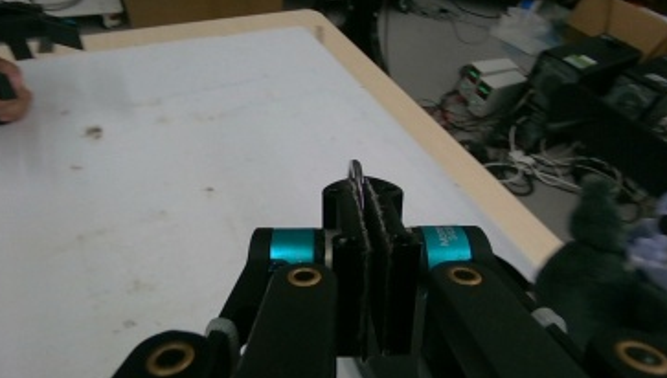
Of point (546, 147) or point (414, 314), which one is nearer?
point (414, 314)

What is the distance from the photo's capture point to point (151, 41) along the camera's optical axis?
1.942ft

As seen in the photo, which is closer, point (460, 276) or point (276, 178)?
point (460, 276)

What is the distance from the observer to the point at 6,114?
1.332 feet

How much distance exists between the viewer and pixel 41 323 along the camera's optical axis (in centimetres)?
28.1

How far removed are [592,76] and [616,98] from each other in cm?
16.4

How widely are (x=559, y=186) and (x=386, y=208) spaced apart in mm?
1610

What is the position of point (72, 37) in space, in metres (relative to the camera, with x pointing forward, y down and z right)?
(0.390, -0.152, -0.262)

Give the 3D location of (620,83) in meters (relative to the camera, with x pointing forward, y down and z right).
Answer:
(1.430, -0.368, 0.997)

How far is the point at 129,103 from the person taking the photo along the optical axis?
1.534 ft

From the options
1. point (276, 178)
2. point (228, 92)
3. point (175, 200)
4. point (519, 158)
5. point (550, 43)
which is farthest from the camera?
point (550, 43)

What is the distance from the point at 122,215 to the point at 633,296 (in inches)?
14.87

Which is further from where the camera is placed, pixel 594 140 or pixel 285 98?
pixel 285 98

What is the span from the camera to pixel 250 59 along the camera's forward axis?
0.569 m

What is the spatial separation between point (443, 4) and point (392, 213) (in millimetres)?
2827

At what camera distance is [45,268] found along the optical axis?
1.019 feet

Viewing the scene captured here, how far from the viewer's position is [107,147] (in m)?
0.412

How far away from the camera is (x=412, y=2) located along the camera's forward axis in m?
2.485

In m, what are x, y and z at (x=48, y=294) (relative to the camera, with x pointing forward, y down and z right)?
(0.296, 0.082, -0.220)

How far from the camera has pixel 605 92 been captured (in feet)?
4.883

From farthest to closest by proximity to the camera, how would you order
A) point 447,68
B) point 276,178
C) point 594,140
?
point 447,68
point 276,178
point 594,140

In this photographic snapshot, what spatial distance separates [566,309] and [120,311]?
0.302m

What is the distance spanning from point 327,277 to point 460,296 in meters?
0.022
